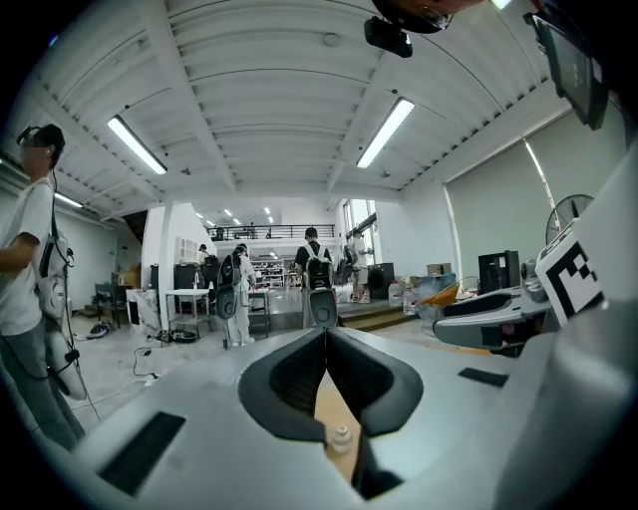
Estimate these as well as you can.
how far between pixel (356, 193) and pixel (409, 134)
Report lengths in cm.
154.6 cm or so.
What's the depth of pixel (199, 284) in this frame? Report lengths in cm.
Pixel (199, 284) sits about 242.9 cm away.
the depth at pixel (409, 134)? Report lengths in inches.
I'd estimate 63.7 in.
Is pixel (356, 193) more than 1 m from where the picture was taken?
yes
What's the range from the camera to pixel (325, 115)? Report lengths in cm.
Somewhere near 138.4 cm.
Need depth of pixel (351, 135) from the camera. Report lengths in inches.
Around 64.6 in.
